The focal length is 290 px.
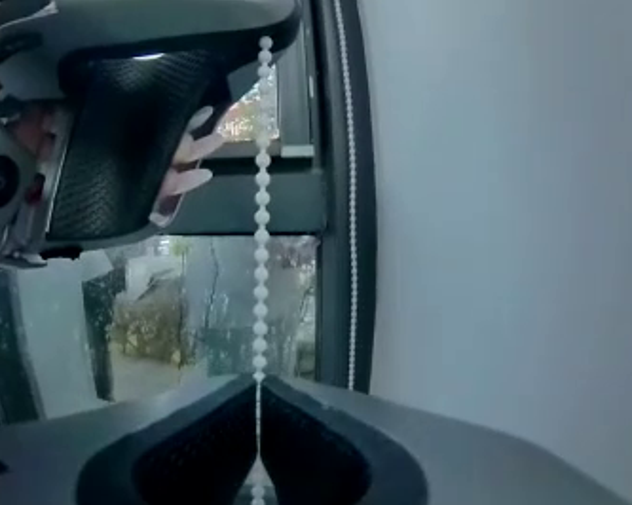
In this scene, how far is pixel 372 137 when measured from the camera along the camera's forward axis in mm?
235

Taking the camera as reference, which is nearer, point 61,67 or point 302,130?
point 61,67

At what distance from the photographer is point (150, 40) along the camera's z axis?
83mm

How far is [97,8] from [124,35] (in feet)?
0.049

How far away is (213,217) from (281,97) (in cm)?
14.3

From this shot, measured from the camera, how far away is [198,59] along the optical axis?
0.097 metres

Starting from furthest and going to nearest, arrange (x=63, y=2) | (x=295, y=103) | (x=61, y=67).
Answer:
(x=295, y=103) > (x=61, y=67) > (x=63, y=2)

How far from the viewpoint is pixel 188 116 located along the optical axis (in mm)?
102

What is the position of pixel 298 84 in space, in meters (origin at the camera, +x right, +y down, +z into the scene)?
(-0.013, -0.169, 0.262)

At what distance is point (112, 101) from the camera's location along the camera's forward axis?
0.091 meters

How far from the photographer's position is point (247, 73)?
0.353 feet

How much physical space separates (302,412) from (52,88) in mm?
155

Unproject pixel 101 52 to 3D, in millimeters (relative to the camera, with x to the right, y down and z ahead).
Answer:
(-82, -81, 78)

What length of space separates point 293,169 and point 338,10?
0.163 meters

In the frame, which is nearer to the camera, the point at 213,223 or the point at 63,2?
the point at 63,2

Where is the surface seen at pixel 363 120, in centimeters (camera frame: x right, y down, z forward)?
(4.3, -11.0, 23.0)

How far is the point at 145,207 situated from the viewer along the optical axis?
0.337 feet

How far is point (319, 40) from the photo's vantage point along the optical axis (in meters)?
0.263

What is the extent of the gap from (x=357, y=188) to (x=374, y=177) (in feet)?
0.063

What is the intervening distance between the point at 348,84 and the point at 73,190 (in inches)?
8.80

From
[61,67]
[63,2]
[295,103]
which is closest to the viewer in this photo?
[63,2]

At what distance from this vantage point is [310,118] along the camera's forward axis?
10.53 inches

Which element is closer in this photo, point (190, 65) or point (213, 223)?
point (190, 65)
